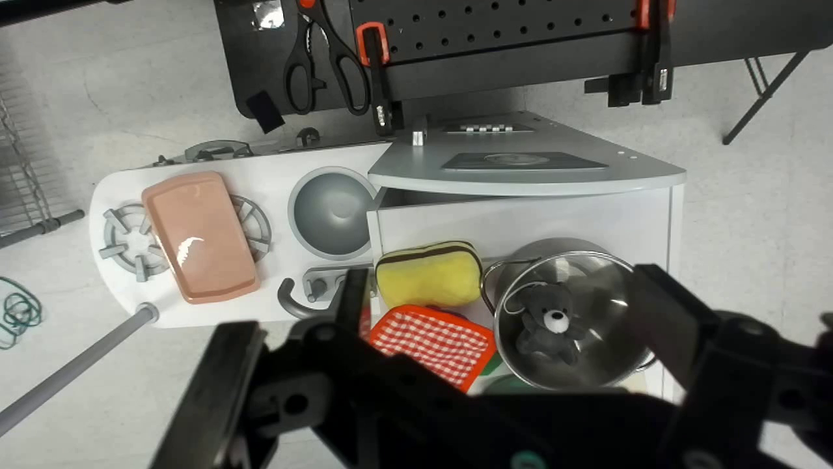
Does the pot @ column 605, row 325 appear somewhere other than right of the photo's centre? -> no
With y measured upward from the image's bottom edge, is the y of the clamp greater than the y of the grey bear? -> yes
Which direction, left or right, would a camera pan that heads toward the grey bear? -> right
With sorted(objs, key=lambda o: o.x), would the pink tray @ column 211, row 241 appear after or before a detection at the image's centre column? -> before
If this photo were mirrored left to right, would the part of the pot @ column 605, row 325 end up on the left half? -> yes
